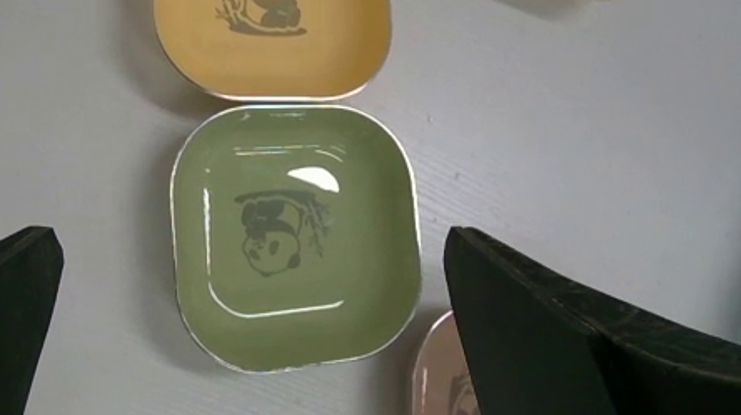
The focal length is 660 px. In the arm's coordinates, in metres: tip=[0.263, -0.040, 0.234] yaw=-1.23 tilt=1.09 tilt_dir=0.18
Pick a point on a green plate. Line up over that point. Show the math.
Green plate: pixel (296, 237)
Going straight down, the gripper lands at: (142, 266)
Error right in the picture ~ 0.089 m
Error up in the picture ~ 0.018 m
Picture right, in the arm's axes = (cos(yaw), sin(yaw)) = (cos(-1.23), sin(-1.23)) = (0.334, -0.942)
Picture up, in the arm's axes = (-sin(yaw), cos(yaw)) = (0.942, 0.334)
Move = error right * picture right + error up * picture up = 0.089 * (0.334, -0.942) + 0.018 * (0.942, 0.334) = (0.047, -0.078) m
New position = tip + move = (0.263, -0.040) + (0.047, -0.078) = (0.310, -0.118) m
Length of the move = sqrt(0.047**2 + (-0.078)**2) = 0.091 m
Lined up before the move (within 0.02 m)? 0.091 >= 0.02, so no
